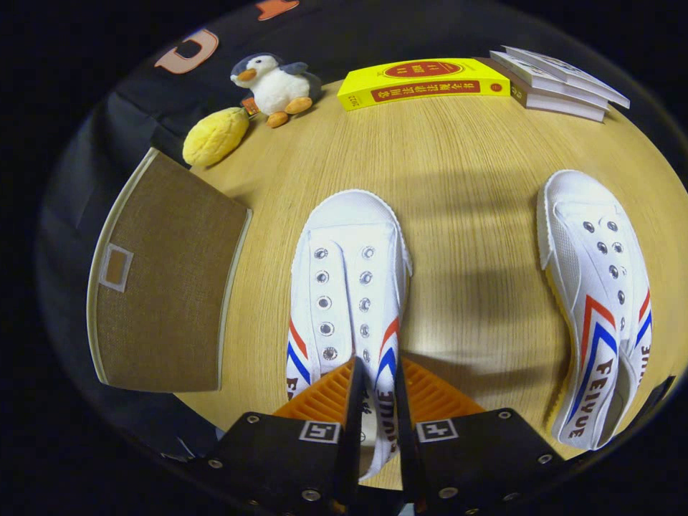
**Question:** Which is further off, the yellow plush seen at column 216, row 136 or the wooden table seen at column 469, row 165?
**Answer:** The yellow plush.

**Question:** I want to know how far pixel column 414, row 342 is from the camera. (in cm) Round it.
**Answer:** 15 cm.

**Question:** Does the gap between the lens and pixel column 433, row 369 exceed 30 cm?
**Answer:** No.

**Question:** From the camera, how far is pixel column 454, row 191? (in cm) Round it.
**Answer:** 18 cm.

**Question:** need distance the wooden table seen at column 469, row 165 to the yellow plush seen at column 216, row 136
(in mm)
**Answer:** 469 mm.

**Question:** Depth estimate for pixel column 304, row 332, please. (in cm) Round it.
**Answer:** 14 cm.

